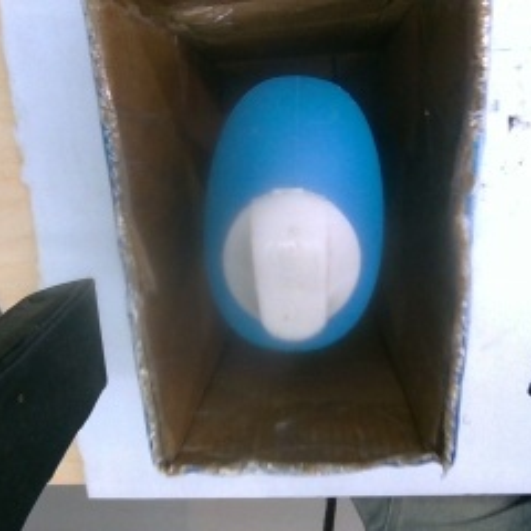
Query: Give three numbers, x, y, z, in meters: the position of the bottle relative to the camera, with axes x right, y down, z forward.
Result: (0.006, -0.017, 0.114)
